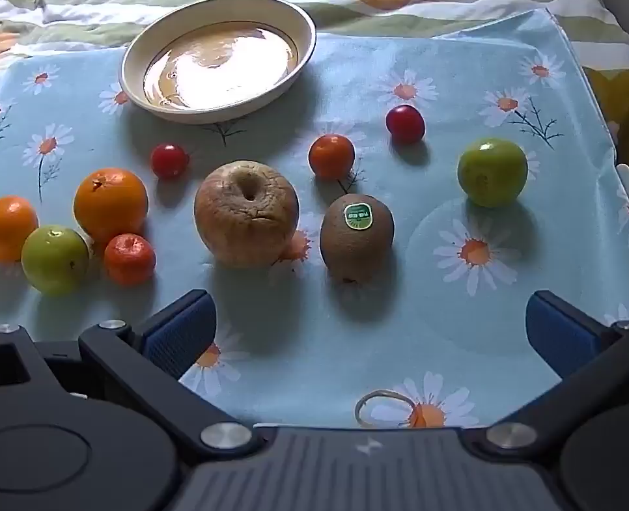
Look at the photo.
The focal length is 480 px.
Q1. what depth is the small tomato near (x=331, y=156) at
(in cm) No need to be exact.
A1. Estimated at 37 centimetres.

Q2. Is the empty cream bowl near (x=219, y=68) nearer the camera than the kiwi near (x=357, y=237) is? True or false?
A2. False

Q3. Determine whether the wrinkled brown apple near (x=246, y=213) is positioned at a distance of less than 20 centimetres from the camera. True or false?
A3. False

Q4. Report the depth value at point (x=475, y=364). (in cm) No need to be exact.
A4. Looks like 30 centimetres.

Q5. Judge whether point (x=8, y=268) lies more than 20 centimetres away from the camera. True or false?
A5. True

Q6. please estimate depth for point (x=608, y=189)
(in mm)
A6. It's roughly 354 millimetres from the lens.

